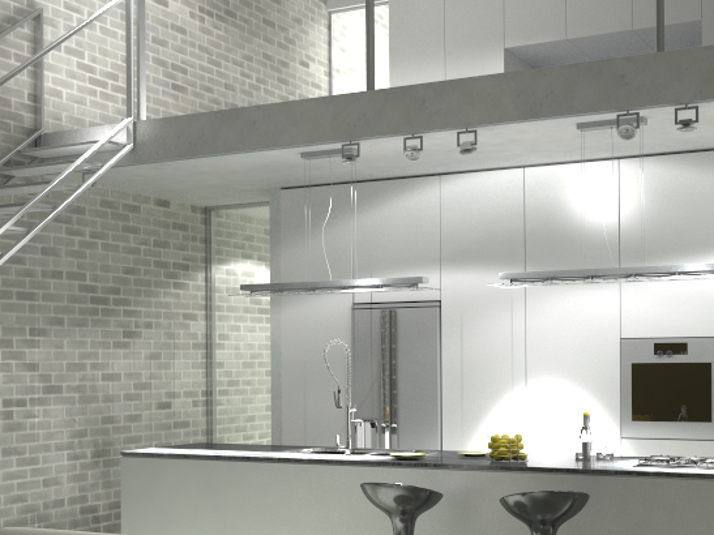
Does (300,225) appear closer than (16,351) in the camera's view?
No

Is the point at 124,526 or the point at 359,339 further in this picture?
the point at 359,339

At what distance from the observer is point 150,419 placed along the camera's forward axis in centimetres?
978

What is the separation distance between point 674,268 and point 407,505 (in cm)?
211

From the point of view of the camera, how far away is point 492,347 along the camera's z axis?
855 centimetres

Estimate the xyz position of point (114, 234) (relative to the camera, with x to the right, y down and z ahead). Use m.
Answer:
(-1.98, -0.27, 9.50)

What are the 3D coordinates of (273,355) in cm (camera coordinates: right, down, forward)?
(-68, 72, 945)

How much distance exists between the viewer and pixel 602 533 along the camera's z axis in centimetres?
616

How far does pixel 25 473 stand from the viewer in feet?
27.8

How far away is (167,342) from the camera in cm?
1005

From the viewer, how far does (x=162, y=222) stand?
33.1 feet

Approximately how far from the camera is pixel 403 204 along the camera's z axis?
8980 millimetres

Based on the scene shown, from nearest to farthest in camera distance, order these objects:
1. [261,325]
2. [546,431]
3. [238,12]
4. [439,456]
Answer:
[439,456] → [546,431] → [261,325] → [238,12]

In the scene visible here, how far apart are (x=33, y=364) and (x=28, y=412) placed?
1.19 feet

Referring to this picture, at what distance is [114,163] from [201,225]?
2486mm

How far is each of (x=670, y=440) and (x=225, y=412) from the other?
4.20m

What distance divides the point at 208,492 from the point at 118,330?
98.3 inches

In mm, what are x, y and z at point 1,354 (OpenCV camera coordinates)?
(-2561, 628, 8327)

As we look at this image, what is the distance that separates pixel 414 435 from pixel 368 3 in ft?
10.6

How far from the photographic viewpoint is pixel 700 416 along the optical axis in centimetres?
781

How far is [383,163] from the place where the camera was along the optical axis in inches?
332

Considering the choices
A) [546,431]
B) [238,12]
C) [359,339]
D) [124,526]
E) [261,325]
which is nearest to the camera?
[124,526]

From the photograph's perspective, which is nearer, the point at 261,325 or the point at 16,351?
the point at 16,351
